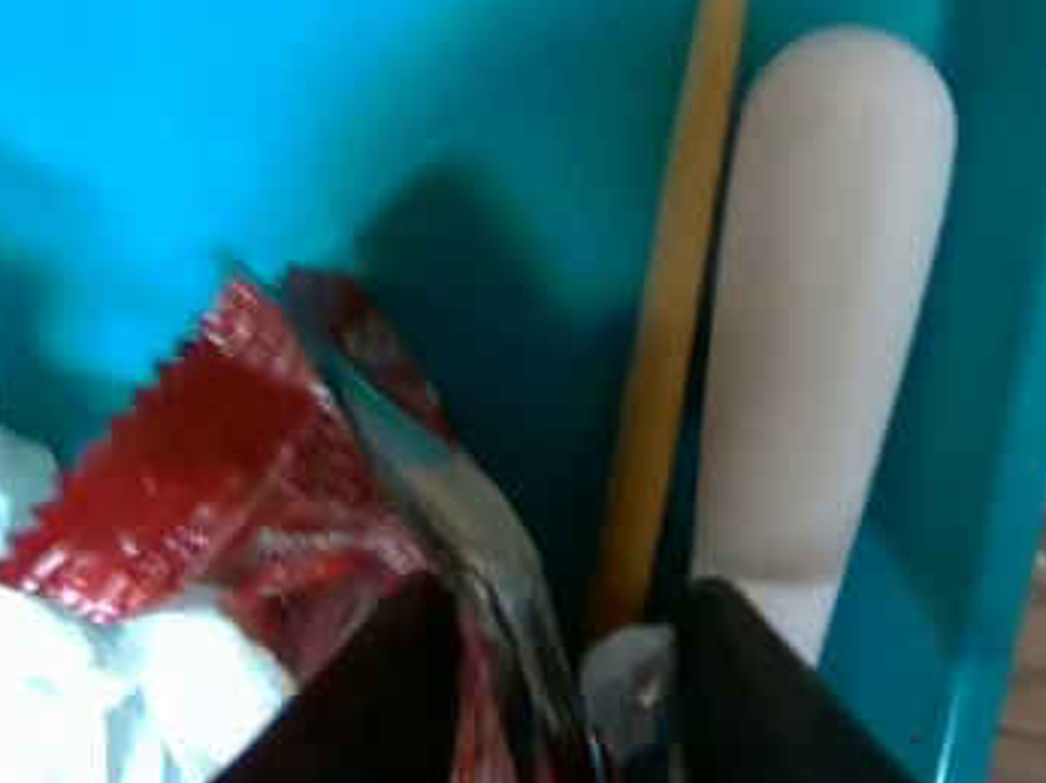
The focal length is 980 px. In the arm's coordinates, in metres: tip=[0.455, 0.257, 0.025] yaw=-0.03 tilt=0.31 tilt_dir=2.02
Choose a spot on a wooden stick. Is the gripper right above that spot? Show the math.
Wooden stick: pixel (669, 312)
Where the gripper would land: (560, 628)
Offset right in the image ≈ 0.008 m
Offset up in the image ≈ 0.027 m
Image right, in the arm's axes = (cos(yaw), sin(yaw)) = (cos(-0.03), sin(-0.03)) = (1.000, -0.030)
Image up, in the arm's axes = (-sin(yaw), cos(yaw)) = (0.030, 1.000)
Move = offset right · image right + offset up · image up = 0.008 · (1.000, -0.030) + 0.027 · (0.030, 1.000) = (0.009, 0.027) m
Goal = tip + move = (0.455, 0.257) + (0.009, 0.027) = (0.464, 0.284) m
Distance to move = √(0.009² + 0.027²) = 0.028 m
Lined up (within 0.02 m)? 0.028 ≥ 0.02, so no
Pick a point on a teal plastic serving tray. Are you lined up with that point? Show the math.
Teal plastic serving tray: pixel (110, 4)
Where the gripper would land: (560, 628)
Offset right in the image ≈ -0.062 m
Offset up in the image ≈ 0.062 m
Image right, in the arm's axes = (cos(yaw), sin(yaw)) = (cos(-0.03), sin(-0.03)) = (1.000, -0.030)
Image up, in the arm's axes = (-sin(yaw), cos(yaw)) = (0.030, 1.000)
Move = offset right · image right + offset up · image up = -0.062 · (1.000, -0.030) + 0.062 · (0.030, 1.000) = (-0.060, 0.064) m
Goal = tip + move = (0.455, 0.257) + (-0.060, 0.064) = (0.395, 0.321) m
Distance to move = √((-0.060)² + 0.064²) = 0.088 m
Lined up (within 0.02 m)? 0.088 ≥ 0.02, so no
